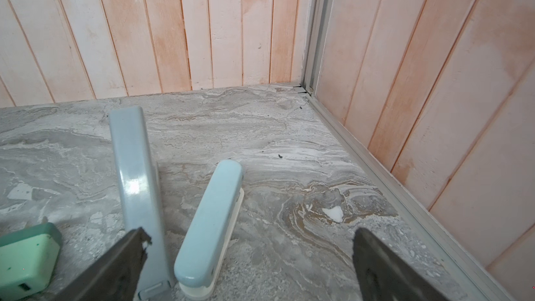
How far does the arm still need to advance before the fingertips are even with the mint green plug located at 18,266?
Around 4.0 centimetres to go.
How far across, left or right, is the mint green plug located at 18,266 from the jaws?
It's 18.3 centimetres to the left.
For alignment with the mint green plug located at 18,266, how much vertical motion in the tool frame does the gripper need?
Just 8.5 centimetres down.
